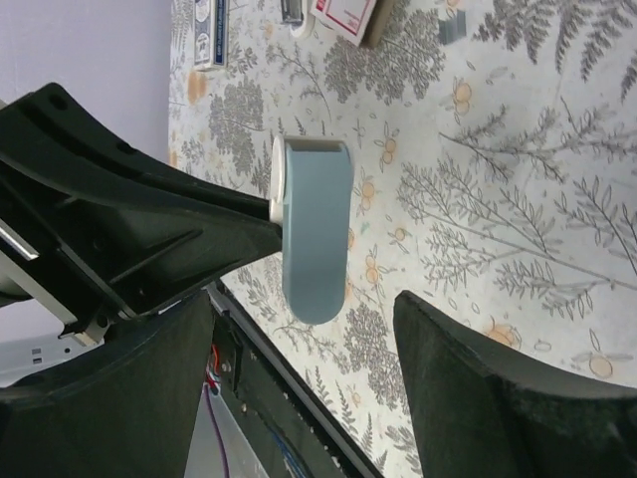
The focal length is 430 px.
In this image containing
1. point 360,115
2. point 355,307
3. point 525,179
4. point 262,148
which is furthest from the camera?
point 262,148

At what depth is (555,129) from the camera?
199mm

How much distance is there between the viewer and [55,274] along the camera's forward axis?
0.180 meters

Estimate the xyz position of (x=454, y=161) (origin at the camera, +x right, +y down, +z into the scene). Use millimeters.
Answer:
(76, -44, 246)

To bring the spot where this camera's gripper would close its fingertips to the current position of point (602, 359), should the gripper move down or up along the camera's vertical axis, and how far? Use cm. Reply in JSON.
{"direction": "down", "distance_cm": 3.3}

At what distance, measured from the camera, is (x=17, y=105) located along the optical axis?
0.167 metres

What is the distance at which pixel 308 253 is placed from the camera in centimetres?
15.4

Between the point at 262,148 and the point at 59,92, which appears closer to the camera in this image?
the point at 59,92

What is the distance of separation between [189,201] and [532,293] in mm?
168

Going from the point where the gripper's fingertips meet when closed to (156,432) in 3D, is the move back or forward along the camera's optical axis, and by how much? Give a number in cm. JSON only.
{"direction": "back", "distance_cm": 5.8}

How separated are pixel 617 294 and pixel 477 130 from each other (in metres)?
0.103

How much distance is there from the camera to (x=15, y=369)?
71.6 cm

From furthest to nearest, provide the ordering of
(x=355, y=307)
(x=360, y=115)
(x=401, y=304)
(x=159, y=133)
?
(x=159, y=133)
(x=355, y=307)
(x=360, y=115)
(x=401, y=304)

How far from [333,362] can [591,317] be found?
21.2cm

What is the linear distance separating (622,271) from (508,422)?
0.498 feet

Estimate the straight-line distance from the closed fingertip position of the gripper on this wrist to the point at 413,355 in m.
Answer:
0.045

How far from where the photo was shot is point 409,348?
124 millimetres

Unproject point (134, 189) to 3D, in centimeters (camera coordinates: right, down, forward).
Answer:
(-7.5, -2.0, 17.2)

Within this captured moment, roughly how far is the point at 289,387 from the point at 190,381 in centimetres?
34.2

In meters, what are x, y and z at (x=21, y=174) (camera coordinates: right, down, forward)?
(-0.115, -0.025, 0.161)

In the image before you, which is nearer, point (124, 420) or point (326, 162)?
point (124, 420)

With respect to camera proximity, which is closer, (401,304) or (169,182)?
(401,304)

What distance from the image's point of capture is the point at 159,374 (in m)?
0.093

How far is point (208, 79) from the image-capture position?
545 mm

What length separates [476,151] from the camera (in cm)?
23.3

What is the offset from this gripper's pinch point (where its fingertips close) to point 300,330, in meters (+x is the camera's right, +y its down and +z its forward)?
(-0.012, 0.065, 0.253)

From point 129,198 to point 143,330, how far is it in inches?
3.32
